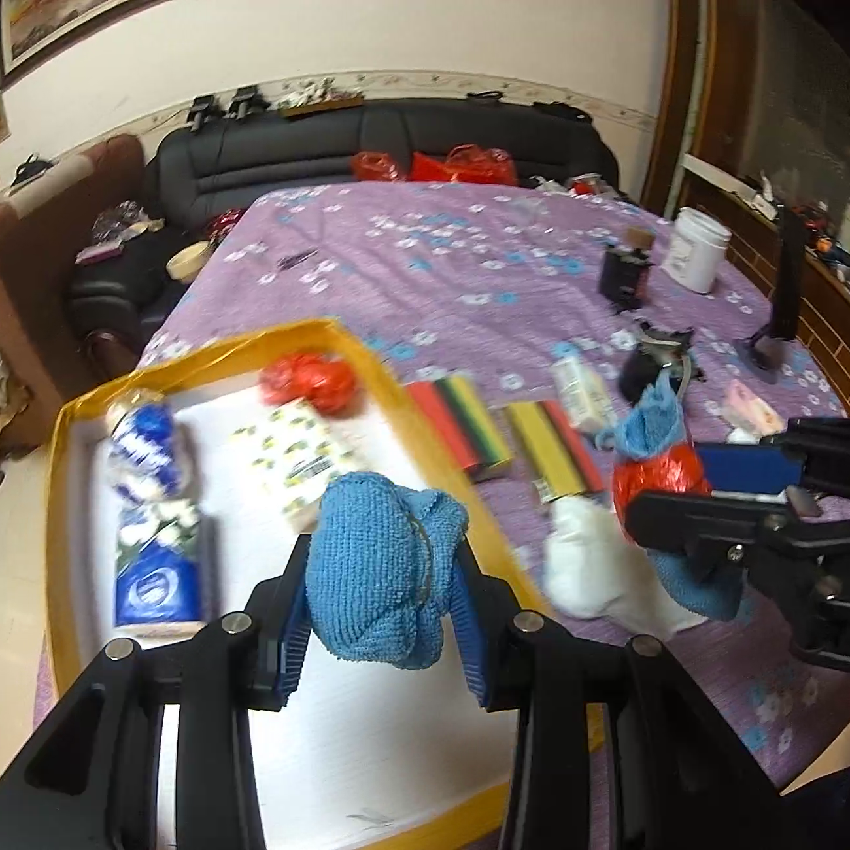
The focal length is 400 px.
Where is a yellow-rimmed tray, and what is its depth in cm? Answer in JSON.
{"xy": [392, 713], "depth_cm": 16.3}
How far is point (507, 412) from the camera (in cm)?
26.7
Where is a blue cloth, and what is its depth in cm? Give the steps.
Pixel: (385, 541)
Edge pixels: (308, 555), (450, 585)
Size in pixels = sqrt((450 - 308)^2 + (585 - 555)^2) = 145 px
True size: about 3.6 cm
Distance = focal length * true size / size in pixels = 400 * 3.6 / 145 = 9.9 cm
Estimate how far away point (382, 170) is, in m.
1.060
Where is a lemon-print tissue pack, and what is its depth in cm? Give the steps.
Pixel: (294, 456)
Edge pixels: (263, 487), (329, 429)
Size in pixels = sqrt((329 - 263)^2 + (487 - 429)^2) = 88 px
True size: about 5.3 cm
Distance = focal length * true size / size in pixels = 400 * 5.3 / 88 = 24.1 cm
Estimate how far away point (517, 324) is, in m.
0.347
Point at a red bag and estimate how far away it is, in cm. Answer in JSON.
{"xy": [469, 163], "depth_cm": 97.8}
